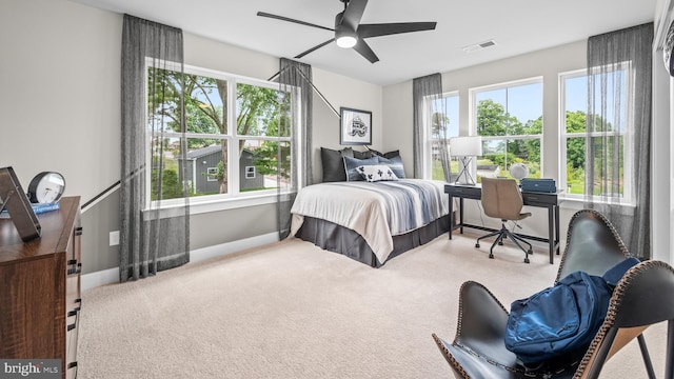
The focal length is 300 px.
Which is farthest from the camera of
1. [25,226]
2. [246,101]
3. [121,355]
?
[246,101]

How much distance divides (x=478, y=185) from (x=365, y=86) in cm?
256

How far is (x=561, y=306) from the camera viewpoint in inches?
41.4

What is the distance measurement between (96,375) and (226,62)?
3144mm

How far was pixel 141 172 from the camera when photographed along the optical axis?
287 cm

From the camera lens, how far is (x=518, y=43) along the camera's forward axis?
3.53m

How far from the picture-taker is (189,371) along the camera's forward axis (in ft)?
5.33

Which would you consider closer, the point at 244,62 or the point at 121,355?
the point at 121,355

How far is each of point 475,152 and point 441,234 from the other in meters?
1.26

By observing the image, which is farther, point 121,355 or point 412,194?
point 412,194

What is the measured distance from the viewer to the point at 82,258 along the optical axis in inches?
103

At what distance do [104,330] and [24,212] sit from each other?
1420mm

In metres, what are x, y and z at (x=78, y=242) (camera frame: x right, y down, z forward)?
(-1.51, 0.31, 1.76)

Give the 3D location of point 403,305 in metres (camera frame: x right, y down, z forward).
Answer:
(0.52, 0.90, 2.33)

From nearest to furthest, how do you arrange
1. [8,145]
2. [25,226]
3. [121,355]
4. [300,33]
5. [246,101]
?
[25,226], [121,355], [8,145], [300,33], [246,101]

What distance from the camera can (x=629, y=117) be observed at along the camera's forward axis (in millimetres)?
3143

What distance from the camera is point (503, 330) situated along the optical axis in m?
1.28

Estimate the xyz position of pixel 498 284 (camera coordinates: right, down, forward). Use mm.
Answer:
(1439, 849, 2682)

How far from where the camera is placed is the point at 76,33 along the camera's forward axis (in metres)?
2.54

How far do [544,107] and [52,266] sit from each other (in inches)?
186

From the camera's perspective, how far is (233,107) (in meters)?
3.67

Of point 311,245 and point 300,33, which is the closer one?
point 300,33

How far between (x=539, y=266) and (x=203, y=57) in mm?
4231
